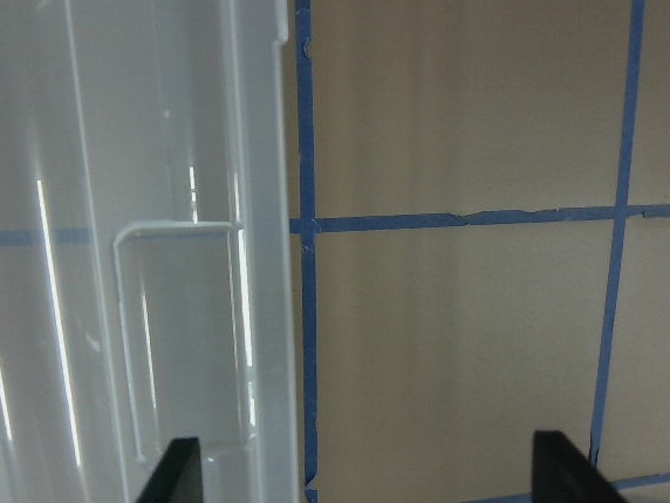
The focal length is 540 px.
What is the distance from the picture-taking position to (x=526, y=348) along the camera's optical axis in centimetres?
42.6

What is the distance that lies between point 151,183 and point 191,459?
0.246 meters

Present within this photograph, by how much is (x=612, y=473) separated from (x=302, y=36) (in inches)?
17.12

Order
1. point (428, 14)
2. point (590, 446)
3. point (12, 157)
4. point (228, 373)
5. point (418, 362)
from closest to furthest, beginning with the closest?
point (12, 157)
point (428, 14)
point (228, 373)
point (418, 362)
point (590, 446)

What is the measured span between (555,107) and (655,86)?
0.257 ft

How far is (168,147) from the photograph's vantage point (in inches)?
13.49

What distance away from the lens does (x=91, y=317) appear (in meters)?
0.358

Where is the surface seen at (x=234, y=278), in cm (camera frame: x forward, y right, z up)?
(37.0, -6.8, -1.8)

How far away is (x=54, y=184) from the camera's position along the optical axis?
13.18 inches

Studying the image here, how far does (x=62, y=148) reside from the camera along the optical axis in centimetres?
33.1

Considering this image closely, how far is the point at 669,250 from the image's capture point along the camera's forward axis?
42.9 cm

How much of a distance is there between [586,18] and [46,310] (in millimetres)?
411

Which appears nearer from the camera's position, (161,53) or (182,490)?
(182,490)

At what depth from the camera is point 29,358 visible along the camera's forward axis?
357mm

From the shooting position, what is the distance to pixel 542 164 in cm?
39.3

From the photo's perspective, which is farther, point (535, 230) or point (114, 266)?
point (535, 230)

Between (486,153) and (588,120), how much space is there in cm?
7.9

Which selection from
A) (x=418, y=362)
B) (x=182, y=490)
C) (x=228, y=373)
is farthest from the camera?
(x=418, y=362)

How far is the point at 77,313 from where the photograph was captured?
1.168 feet

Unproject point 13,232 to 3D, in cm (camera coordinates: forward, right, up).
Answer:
(33.7, -20.1, 1.2)

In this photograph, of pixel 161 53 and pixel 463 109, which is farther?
pixel 463 109

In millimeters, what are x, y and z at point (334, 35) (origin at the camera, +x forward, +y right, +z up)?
(346, 0, 137)

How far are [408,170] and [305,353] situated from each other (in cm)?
14.9
